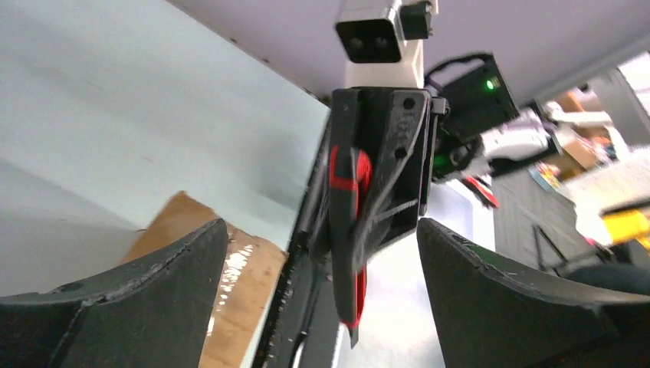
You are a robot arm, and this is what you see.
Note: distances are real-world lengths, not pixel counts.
The straight-line distance between pixel 274,237 and pixel 337,62 is 42.4 centimeters.
The image puts pixel 286,40 at a depth of 73.1 centimeters.
From the viewpoint of this photo, pixel 241,21 is 71.4 centimeters away.
The actual distance between pixel 118,134 and pixel 208,80 is close to 19.9 centimeters.
